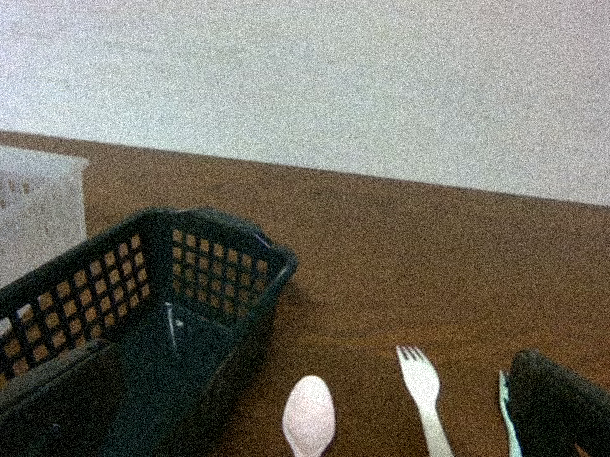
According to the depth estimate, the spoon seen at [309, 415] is 26.3 cm from the camera.
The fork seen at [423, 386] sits 29.6 cm from the camera.
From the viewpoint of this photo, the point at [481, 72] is 51.7 cm away.
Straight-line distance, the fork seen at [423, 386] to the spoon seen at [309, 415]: 9.0 cm.
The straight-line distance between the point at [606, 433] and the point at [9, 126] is 75.6 cm.
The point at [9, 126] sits 61.2 cm from the camera.
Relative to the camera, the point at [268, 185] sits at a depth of 55.0 cm.
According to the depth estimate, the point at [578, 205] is 60.0 cm from the camera.
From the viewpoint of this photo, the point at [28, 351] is 24.6 cm away.
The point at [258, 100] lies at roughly 56.0 cm from the camera.
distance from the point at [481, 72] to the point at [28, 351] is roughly 54.5 cm
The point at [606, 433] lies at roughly 6.5 cm from the camera.
